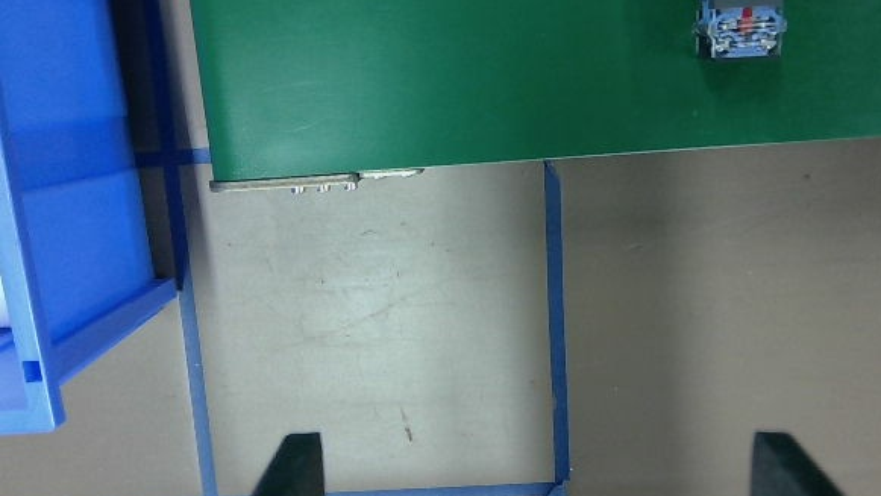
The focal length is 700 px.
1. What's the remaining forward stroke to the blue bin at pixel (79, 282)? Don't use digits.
two hundred five millimetres
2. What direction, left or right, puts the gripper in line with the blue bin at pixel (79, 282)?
left
